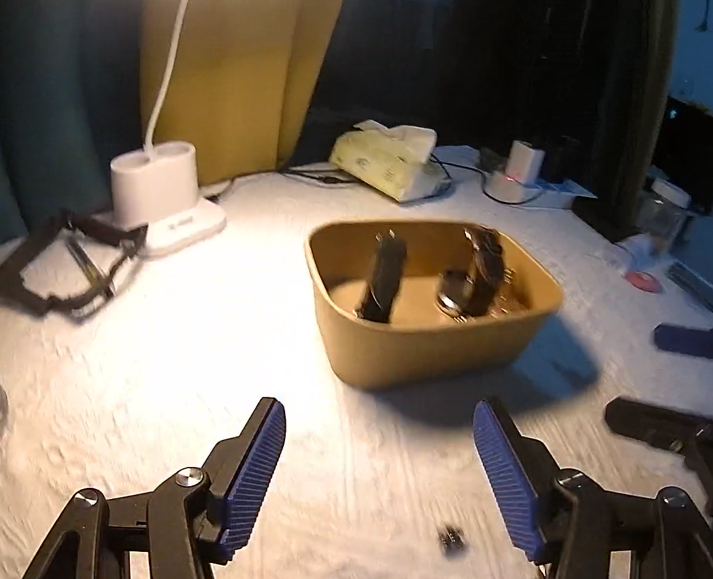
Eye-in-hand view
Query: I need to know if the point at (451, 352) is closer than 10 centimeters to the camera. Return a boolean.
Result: false
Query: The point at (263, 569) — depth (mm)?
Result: 125 millimeters
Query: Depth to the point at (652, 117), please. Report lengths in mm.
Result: 707 millimeters
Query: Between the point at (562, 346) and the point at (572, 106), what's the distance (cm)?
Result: 94.0 centimeters
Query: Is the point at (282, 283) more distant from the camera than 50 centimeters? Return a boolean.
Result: false
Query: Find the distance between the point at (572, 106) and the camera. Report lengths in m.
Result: 0.863 meters
